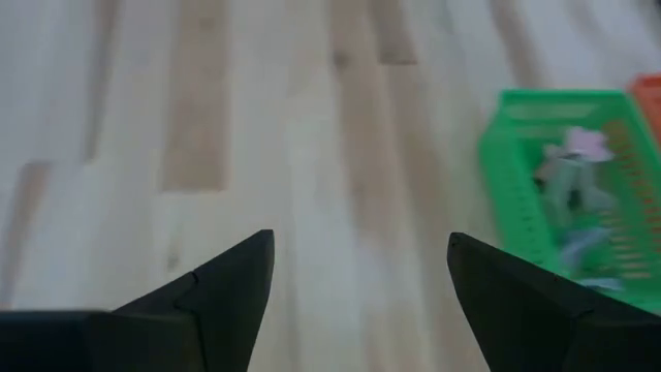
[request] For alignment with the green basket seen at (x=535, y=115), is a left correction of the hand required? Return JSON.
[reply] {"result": false}
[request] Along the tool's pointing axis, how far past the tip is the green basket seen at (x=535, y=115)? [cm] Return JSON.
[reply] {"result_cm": 16.7}
